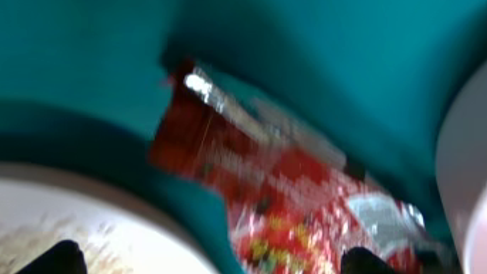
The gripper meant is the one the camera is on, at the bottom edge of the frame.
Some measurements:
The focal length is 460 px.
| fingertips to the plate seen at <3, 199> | 4 inches |
